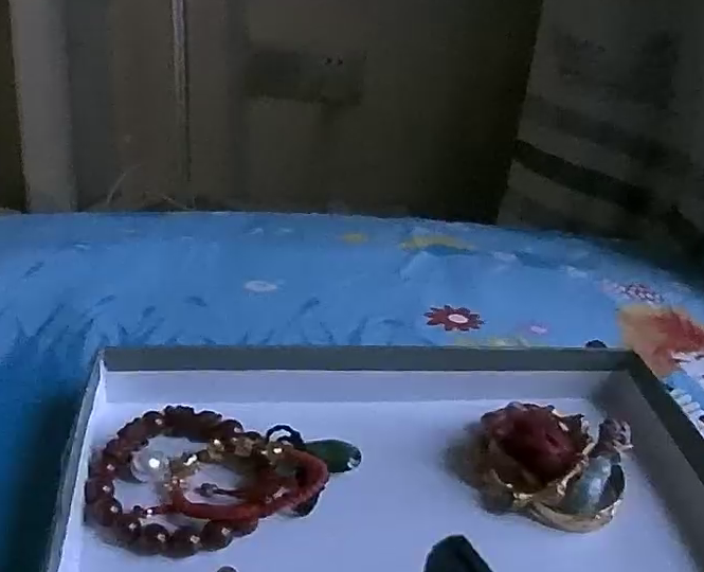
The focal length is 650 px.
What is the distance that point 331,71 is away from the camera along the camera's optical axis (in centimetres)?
96.5

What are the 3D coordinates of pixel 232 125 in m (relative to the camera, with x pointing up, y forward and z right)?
(0.245, 0.964, -0.172)

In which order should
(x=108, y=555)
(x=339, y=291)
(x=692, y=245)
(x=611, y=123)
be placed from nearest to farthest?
(x=108, y=555)
(x=339, y=291)
(x=692, y=245)
(x=611, y=123)

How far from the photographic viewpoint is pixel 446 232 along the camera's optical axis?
563 mm

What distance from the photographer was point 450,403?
33.6 cm

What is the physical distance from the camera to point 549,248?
577mm

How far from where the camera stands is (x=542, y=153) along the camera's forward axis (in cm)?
79.5

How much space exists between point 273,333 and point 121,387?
11.4 cm

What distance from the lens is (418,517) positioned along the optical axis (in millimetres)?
264

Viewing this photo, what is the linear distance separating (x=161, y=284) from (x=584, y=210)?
547 mm

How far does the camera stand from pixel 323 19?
92.9cm

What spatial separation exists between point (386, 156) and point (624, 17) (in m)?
0.460

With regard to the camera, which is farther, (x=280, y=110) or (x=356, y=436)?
(x=280, y=110)

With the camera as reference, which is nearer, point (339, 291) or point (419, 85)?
point (339, 291)

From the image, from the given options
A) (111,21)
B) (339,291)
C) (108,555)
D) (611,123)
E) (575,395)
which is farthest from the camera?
(111,21)

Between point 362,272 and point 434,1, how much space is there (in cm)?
65.3

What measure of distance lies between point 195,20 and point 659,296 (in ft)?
2.356

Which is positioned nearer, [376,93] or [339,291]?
[339,291]

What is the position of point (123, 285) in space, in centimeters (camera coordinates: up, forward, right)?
(0.2, 40.8, -14.8)

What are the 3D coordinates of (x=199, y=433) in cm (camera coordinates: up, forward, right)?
(-6.6, 28.0, -6.7)

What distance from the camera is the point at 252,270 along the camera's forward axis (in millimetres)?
453

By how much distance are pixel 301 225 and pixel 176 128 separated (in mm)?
487

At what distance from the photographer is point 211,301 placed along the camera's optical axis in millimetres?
407
